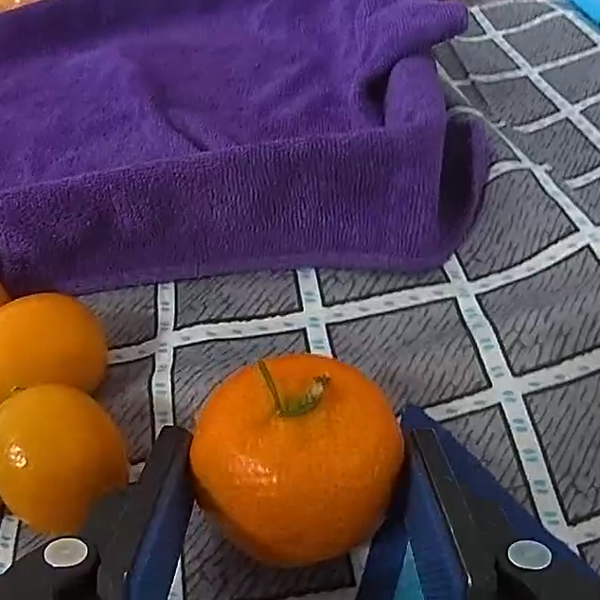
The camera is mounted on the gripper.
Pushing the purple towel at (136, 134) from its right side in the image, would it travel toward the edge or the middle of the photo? The edge.
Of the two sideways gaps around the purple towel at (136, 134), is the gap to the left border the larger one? No.
